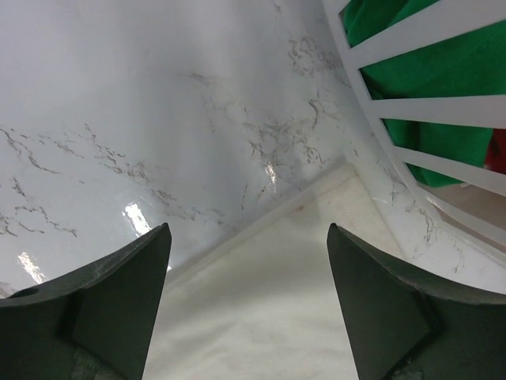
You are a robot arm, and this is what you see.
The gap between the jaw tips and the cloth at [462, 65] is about 10 centimeters.
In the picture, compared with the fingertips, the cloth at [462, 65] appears higher.
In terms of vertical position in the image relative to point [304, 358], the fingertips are further up.
